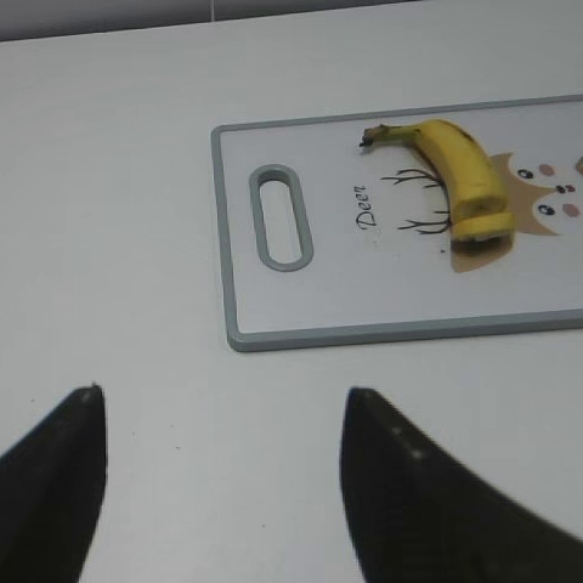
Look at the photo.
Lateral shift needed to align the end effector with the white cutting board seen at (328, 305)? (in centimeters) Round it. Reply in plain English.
Lining my fingers up with the white cutting board seen at (328, 305) takes a sideways move of 8 centimeters to the right.
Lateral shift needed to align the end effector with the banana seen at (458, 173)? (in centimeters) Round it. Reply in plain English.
Lining my fingers up with the banana seen at (458, 173) takes a sideways move of 18 centimeters to the right.
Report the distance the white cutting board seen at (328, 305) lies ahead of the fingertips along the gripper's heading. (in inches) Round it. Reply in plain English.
The fingertips would draw even with the white cutting board seen at (328, 305) after a forward move of 11 inches.
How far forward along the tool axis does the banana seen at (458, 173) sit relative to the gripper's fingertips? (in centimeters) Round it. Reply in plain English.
The remaining forward travel before the fingers are even with the banana seen at (458, 173) is 34 centimeters.
